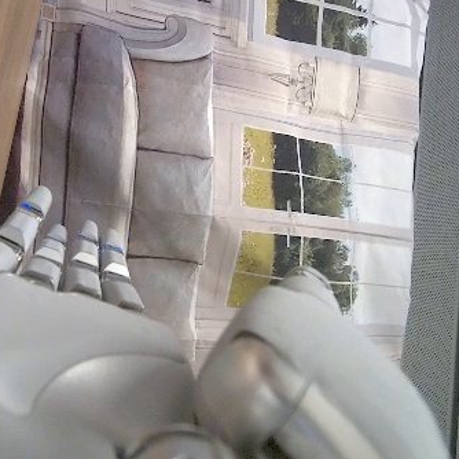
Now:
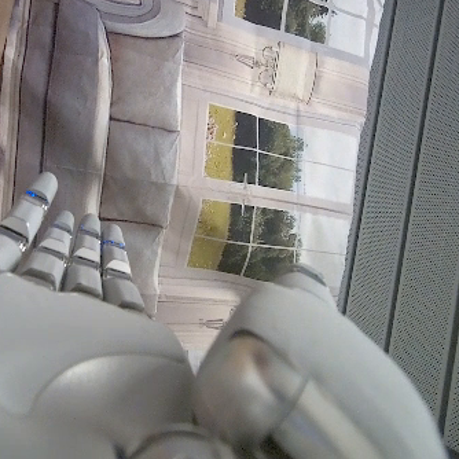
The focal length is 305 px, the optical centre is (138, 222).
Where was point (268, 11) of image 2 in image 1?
[302, 26]
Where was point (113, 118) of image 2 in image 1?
[141, 148]
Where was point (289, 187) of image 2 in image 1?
[339, 213]
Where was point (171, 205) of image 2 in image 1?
[207, 238]
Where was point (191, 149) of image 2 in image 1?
[227, 176]
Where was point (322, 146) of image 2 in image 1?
[372, 166]
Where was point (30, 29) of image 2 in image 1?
[52, 61]
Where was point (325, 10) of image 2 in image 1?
[364, 21]
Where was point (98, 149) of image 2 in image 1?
[125, 180]
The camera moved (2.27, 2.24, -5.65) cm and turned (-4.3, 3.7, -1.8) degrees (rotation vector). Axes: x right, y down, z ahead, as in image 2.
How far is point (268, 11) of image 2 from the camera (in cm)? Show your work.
Match in image 1: (302, 26)
Lens distortion: small, but non-square pixels can throw off triangulation
Depth by eye ≈ 69.5 cm
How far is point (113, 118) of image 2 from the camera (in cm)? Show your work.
Match in image 1: (141, 148)
Lens distortion: small, but non-square pixels can throw off triangulation
Depth by eye ≈ 59.7 cm
